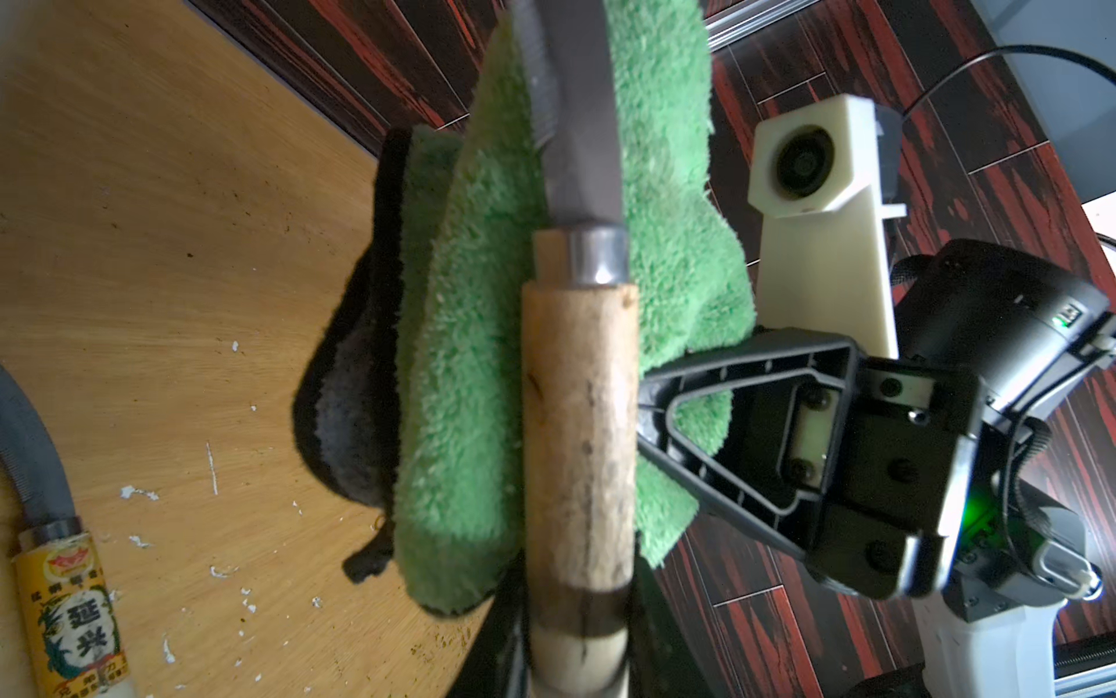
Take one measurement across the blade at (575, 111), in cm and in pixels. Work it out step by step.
True size ≈ 1.4 cm
Endpoints: (532, 116), (615, 107)
Size in the image = √((615 - 532)² + (116 - 107)²) = 83 px
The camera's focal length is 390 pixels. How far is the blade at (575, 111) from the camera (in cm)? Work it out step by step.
Distance from the camera = focal length · true size / size in the image = 390 · 1.4 / 83 = 6.6 cm
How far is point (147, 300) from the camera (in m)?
0.244
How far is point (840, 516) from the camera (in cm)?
12.3
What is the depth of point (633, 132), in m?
0.079
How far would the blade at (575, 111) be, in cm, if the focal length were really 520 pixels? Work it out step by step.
Distance from the camera = focal length · true size / size in the image = 520 · 1.4 / 83 = 8.8 cm
